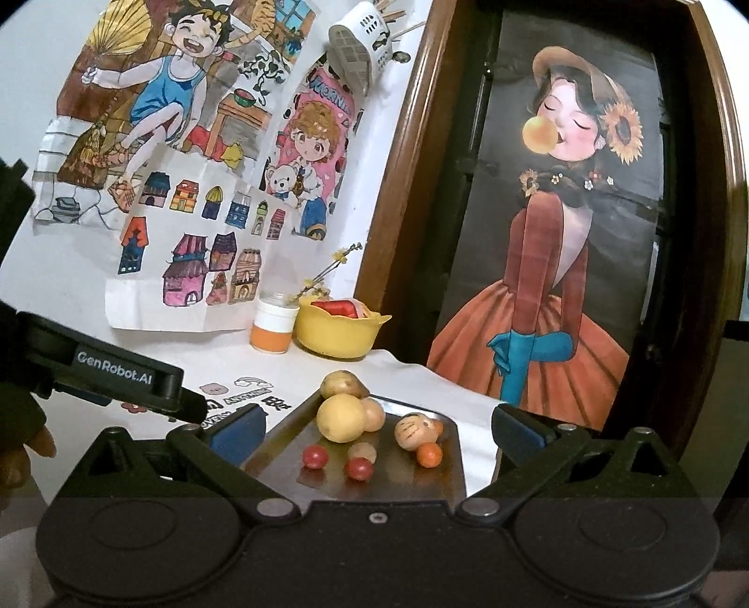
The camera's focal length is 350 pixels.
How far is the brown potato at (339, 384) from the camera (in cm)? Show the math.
True size ≈ 5.9 cm
Opposite edges: (321, 384), (364, 384)
Apparent size = 364 − 321 = 43 px
Depth = focal length × true size ÷ apparent size = 350 × 5.9 ÷ 43 = 48.0 cm
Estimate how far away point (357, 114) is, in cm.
74.8
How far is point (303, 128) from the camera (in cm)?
61.0
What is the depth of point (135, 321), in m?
0.400
